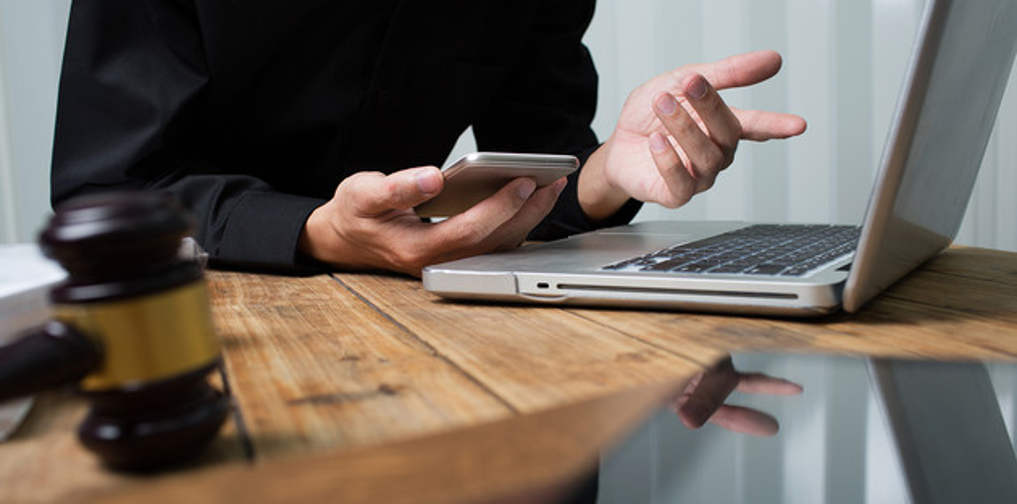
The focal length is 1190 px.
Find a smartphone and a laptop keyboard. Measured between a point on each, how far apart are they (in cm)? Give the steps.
Smartphone: pixel (493, 178), depth ≈ 70.9 cm
Laptop keyboard: pixel (753, 251), depth ≈ 68.4 cm
Offset in the image plane ≈ 15.6 cm
Depth offset = 70.9 - 68.4 = 2.5 cm
Distance = sqrt(offset in the image plane^2 + depth offset^2) = sqrt(15.6^2 + 2.5^2) = 15.8 cm
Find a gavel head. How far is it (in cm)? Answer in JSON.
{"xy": [136, 328], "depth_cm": 41.2}
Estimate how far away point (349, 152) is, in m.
1.021
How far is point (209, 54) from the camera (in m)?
0.889
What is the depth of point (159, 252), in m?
0.414
